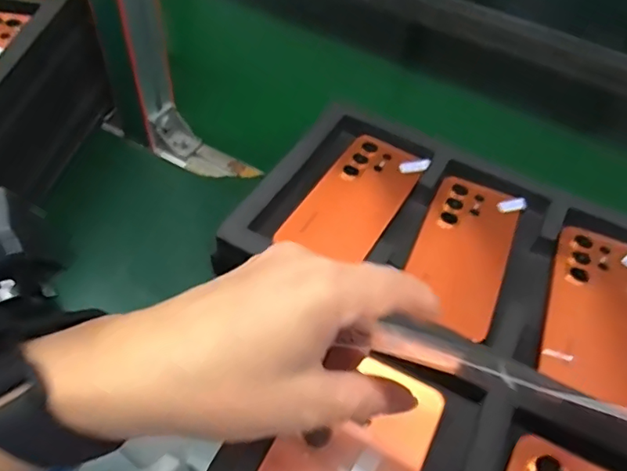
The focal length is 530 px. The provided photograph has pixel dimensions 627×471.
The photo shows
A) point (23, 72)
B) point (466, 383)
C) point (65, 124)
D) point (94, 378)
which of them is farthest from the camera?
point (65, 124)

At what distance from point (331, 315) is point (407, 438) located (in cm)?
14.8

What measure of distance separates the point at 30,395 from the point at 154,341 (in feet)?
0.14

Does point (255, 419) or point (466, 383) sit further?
point (466, 383)

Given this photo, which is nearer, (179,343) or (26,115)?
(179,343)

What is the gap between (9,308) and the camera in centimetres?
16.7

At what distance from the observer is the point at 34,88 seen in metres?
0.49

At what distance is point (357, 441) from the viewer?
284 mm

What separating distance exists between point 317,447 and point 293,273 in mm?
145

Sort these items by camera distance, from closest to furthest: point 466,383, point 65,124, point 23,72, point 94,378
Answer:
point 94,378 → point 466,383 → point 23,72 → point 65,124

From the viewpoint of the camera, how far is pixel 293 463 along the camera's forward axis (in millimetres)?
275

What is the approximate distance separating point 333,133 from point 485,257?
0.20 meters

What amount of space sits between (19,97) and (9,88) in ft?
0.04

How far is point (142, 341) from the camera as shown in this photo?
17.1 centimetres

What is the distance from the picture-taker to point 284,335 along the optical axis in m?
0.17

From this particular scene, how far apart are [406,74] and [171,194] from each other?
1.05 m

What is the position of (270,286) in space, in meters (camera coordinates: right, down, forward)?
(-0.015, 0.018, 0.178)

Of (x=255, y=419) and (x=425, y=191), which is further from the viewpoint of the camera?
(x=425, y=191)

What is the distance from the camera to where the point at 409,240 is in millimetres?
467

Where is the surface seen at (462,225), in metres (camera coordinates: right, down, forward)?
(0.133, -0.008, 0.479)

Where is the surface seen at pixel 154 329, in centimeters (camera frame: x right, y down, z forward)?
(-5.4, 3.2, 17.4)

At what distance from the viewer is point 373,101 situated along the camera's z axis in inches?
63.31

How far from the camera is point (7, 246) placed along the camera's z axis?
0.532ft
